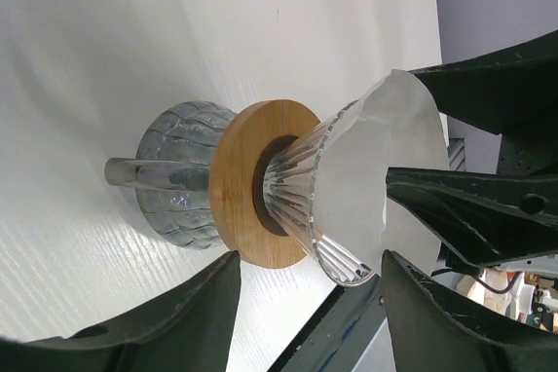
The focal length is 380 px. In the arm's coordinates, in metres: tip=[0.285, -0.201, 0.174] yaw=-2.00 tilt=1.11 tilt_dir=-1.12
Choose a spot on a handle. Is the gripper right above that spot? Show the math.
Handle: pixel (163, 175)
Where the gripper would land: (115, 222)
Error right in the image ≈ -0.002 m
Error up in the image ≈ 0.032 m
Image right, in the arm's axes = (cos(yaw), sin(yaw)) = (cos(-2.00), sin(-2.00)) = (-0.416, -0.909)
Image up, in the arm's axes = (-sin(yaw), cos(yaw)) = (0.909, -0.416)
Move = error right × image right + error up × image up = -0.002 × (-0.416, -0.909) + 0.032 × (0.909, -0.416) = (0.030, -0.011) m
Target = tip + move = (0.285, -0.201) + (0.030, -0.011) = (0.315, -0.212) m
Distance to move = √(0.030² + (-0.011)²) = 0.032 m
Lined up (within 0.02 m)? 0.032 ≥ 0.02, so no
